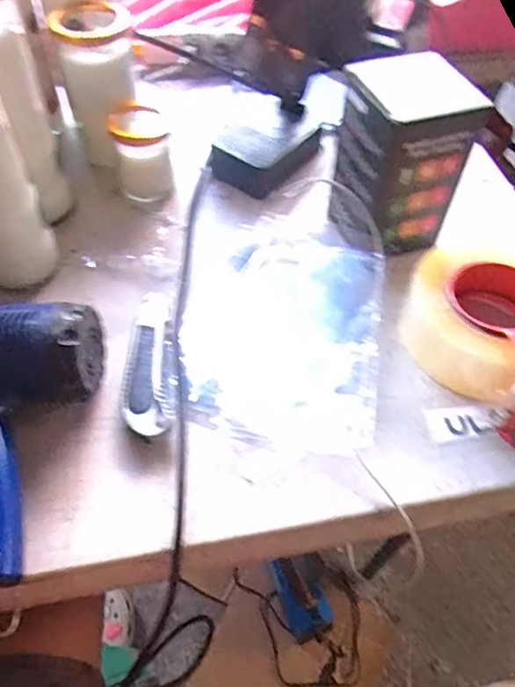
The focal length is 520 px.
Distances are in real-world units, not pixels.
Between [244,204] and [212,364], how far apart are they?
0.686ft

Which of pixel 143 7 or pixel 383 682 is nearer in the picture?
pixel 143 7

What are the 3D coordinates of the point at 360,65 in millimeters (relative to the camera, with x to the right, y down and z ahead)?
(83, -224, 420)

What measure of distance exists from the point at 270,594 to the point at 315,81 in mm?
870

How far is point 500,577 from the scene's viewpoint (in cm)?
106.5

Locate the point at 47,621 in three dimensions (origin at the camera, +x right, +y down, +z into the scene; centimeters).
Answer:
(-18.5, 24.5, 45.9)

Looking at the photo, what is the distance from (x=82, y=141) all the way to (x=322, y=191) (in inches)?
11.48

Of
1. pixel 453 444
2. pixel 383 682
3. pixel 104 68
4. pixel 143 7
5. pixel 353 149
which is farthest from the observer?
pixel 383 682

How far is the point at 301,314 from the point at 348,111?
0.176 m

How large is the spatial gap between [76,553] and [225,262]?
277mm

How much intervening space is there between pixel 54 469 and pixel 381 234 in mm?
331

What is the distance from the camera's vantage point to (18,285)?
0.474 meters

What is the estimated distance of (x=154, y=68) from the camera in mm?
668

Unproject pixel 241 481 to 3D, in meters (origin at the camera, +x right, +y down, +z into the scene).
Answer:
(-0.011, 0.096, 0.363)

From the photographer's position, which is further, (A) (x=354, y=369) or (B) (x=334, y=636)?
(B) (x=334, y=636)

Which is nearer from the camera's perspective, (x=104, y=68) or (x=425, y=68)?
(x=425, y=68)

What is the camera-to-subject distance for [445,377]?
0.421 metres

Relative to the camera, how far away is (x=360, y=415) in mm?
380

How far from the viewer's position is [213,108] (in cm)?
65.8

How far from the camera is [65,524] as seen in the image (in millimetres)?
342

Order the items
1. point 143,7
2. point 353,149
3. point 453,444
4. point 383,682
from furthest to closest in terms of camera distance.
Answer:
point 383,682 > point 143,7 > point 353,149 > point 453,444

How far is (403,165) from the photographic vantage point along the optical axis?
416mm

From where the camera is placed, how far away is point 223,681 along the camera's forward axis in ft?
3.059
